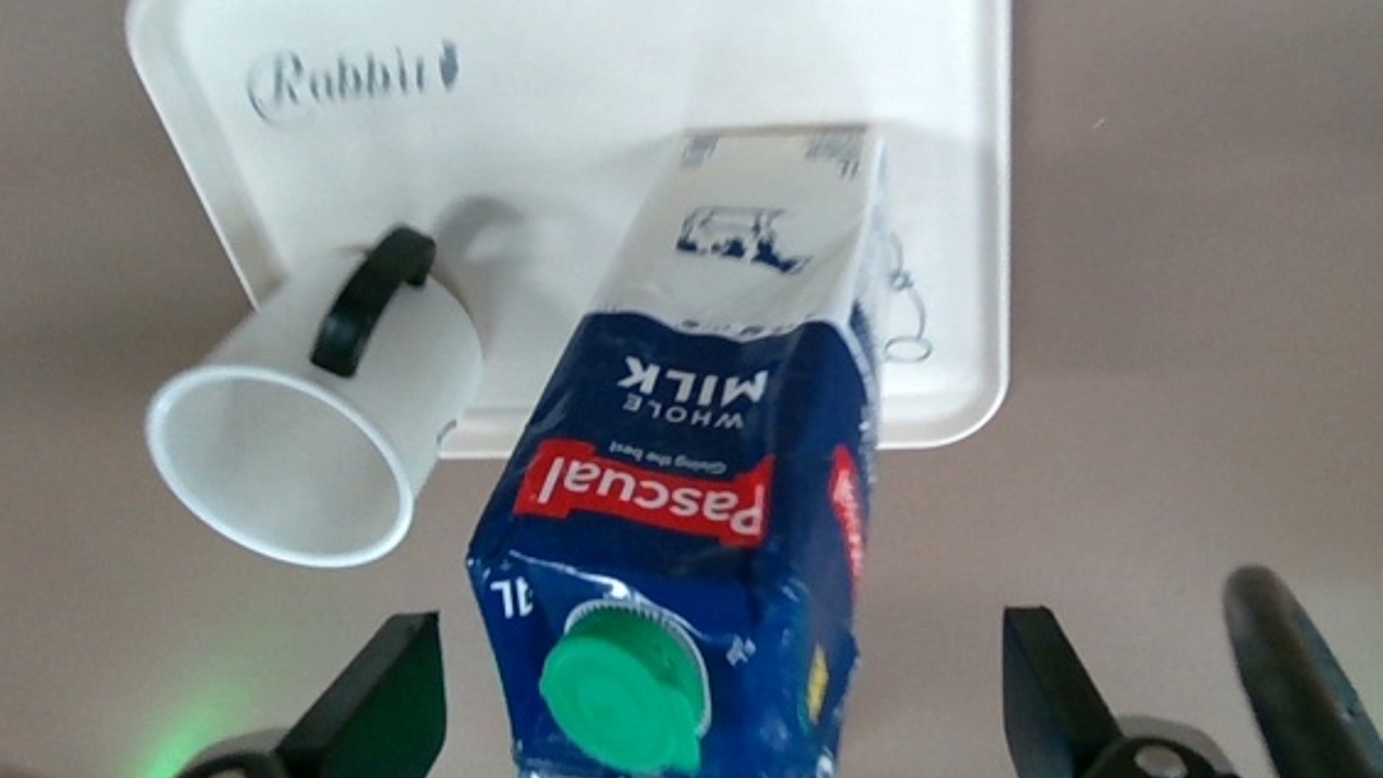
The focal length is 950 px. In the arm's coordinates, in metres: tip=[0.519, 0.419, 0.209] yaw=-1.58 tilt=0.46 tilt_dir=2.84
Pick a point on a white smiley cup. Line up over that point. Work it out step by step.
White smiley cup: at (297, 440)
Where the gripper would land: (742, 533)
Gap right in the picture ≈ -0.206 m
Gap up in the picture ≈ -0.114 m, ignoring height (the point only appears above the landing spot because of the viewpoint)
Picture right, in the arm's axes = (cos(yaw), sin(yaw)) = (cos(-1.58), sin(-1.58)) = (-0.009, -1.000)
Picture up, in the arm's axes = (-sin(yaw), cos(yaw)) = (1.000, -0.009)
Move = gap right × picture right + gap up × picture up = -0.206 × (-0.009, -1.000) + (-0.114) × (1.000, -0.009) = (-0.112, 0.207) m
New position = tip + move = (0.519, 0.419) + (-0.112, 0.207) = (0.407, 0.626) m
Length of the move = √((-0.112)² + 0.207²) = 0.235 m
Lined up before moving (within 0.02 m)? 0.235 ≥ 0.02, so no
